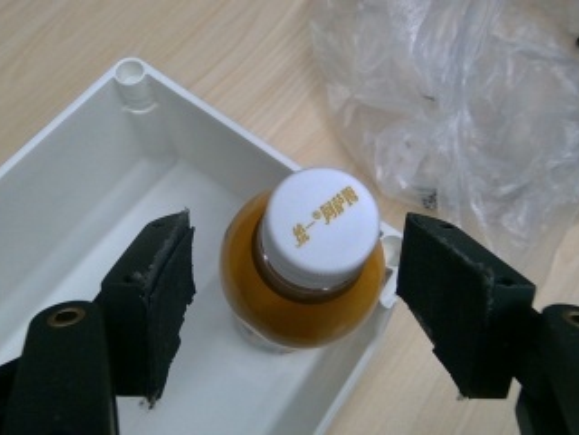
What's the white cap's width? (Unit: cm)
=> 2.8cm
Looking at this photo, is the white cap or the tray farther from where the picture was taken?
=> the tray
